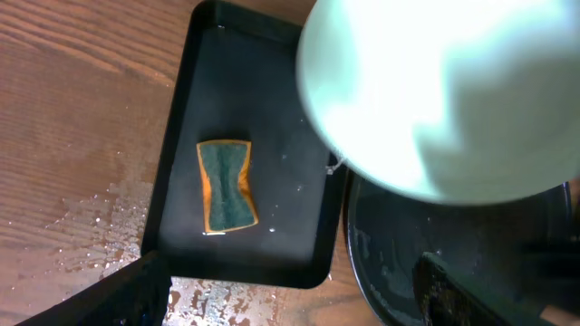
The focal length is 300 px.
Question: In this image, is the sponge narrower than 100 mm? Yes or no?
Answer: yes

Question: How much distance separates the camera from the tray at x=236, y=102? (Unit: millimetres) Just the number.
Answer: 327

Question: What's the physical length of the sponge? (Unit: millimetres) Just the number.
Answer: 92

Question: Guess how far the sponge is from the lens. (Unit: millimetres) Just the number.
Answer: 298

